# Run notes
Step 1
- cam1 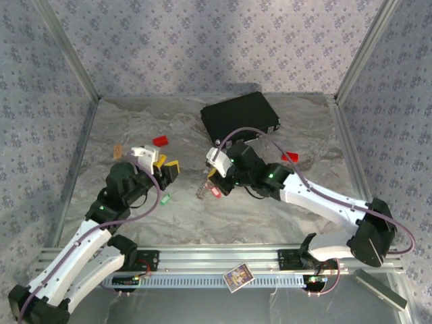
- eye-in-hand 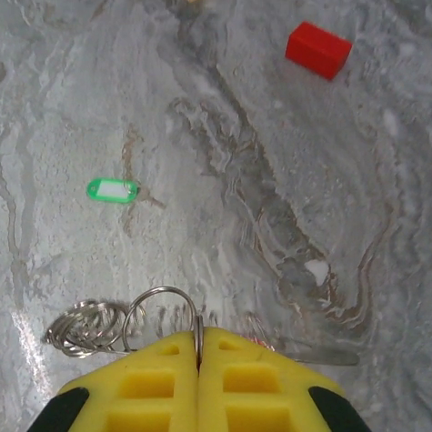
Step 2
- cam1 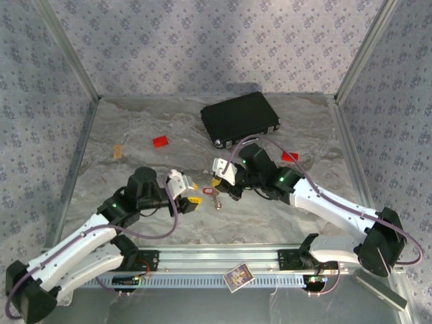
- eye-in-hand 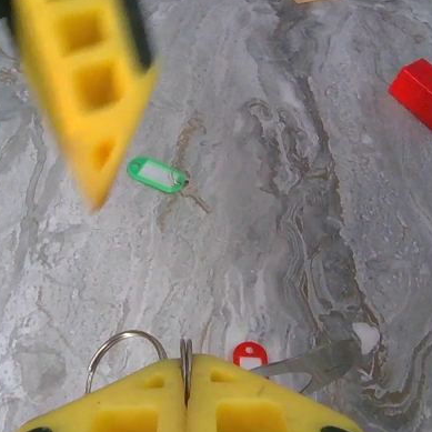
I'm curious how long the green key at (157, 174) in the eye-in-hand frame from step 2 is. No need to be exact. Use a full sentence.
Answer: Measured along its longest side, the green key at (157, 174) in the eye-in-hand frame from step 2 is about 49 millimetres.
